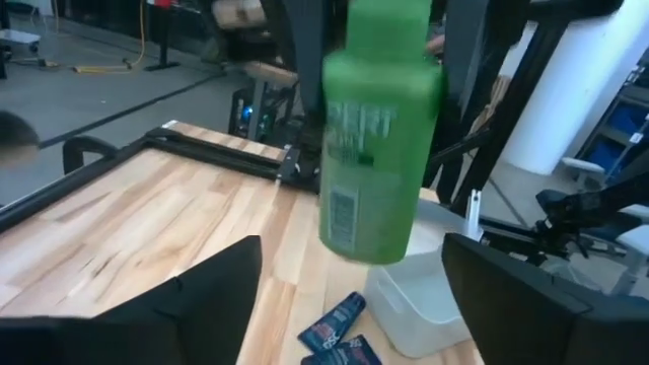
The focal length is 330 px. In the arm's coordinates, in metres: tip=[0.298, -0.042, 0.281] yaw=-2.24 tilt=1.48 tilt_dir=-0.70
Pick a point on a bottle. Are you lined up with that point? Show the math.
Bottle: at (377, 132)
Where the gripper would land if it went straight down: (357, 243)
Gap right in the picture ~ -0.005 m (as if seen from straight overhead; perspective puts the point's pixel right of the landing spot)
Gap up in the picture ~ 0.006 m
Picture right, in the arm's axes = (cos(yaw), sin(yaw)) = (cos(-2.24), sin(-2.24)) = (-0.620, -0.784)
Picture up, in the arm's axes = (-sin(yaw), cos(yaw)) = (0.784, -0.620)
Move = gap right * picture right + gap up * picture up = -0.005 * (-0.620, -0.784) + 0.006 * (0.784, -0.620) = (0.008, 0.000) m
Target = tip + move = (0.298, -0.042) + (0.008, 0.000) = (0.306, -0.042) m
Length of the move = sqrt(0.008**2 + 0.000**2) = 0.008 m
Lined up (within 0.02 m)? 0.008 < 0.02, so yes
